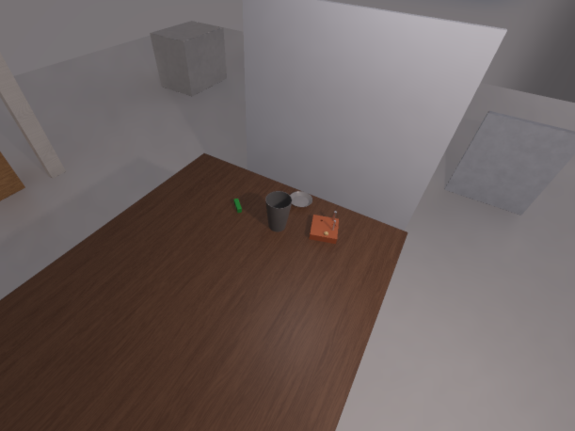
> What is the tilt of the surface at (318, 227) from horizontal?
0 degrees
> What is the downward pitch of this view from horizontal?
44 degrees
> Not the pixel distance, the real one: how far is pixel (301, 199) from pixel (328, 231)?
20.0 cm
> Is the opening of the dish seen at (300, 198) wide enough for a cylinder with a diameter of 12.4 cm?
no
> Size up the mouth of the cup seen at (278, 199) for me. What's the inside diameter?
8.3 cm
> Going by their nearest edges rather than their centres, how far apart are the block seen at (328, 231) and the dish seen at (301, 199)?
5.6 cm
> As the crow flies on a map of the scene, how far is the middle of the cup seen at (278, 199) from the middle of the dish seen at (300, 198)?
15.8 cm
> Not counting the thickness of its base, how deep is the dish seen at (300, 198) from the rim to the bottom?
1.1 cm
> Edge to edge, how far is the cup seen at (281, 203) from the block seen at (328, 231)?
8.4 cm
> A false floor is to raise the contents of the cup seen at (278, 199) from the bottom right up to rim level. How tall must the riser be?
11.7 cm
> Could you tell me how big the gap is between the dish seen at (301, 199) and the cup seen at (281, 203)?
8.1 cm
